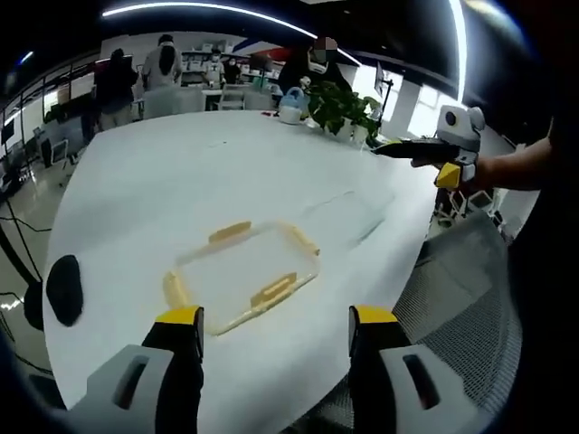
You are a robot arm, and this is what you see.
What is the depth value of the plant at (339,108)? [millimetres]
about 718 millimetres
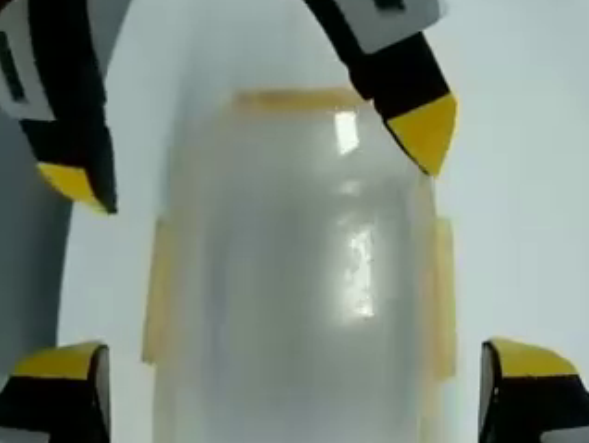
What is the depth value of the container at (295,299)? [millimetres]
about 215 millimetres
